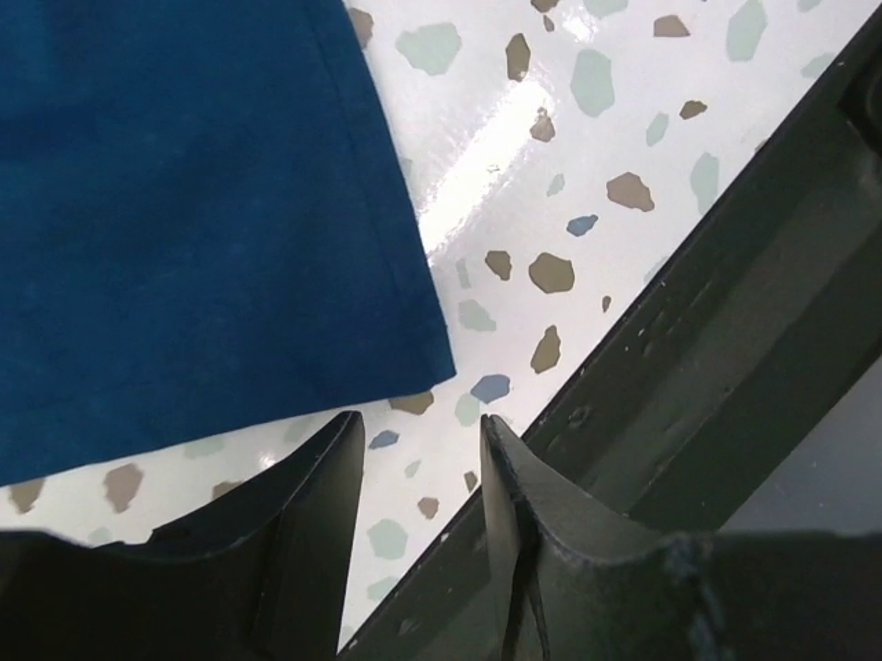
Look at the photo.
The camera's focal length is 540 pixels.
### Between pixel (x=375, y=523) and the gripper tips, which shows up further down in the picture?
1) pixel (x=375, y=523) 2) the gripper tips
1)

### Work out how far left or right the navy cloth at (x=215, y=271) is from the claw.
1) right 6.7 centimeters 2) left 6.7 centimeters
2)

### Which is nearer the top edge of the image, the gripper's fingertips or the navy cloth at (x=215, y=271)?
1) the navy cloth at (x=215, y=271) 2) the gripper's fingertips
1)

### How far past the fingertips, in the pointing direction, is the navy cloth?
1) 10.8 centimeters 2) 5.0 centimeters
2)

